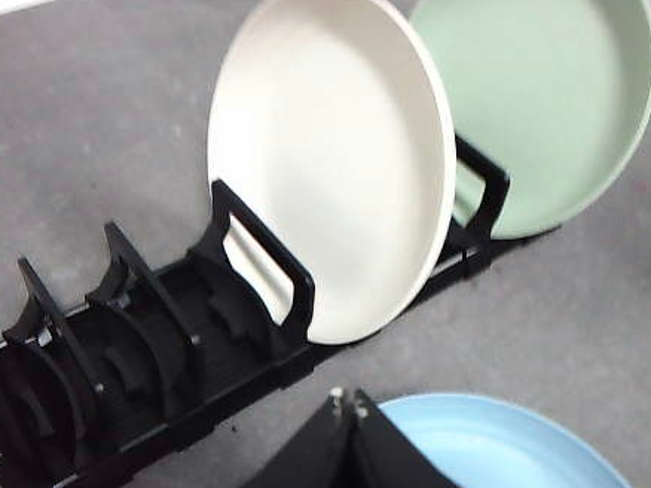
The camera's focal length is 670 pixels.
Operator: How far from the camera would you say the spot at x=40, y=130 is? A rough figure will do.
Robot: approximately 58 centimeters
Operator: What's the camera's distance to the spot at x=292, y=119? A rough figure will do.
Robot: approximately 43 centimeters
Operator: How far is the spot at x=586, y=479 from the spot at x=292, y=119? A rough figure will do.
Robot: approximately 27 centimeters
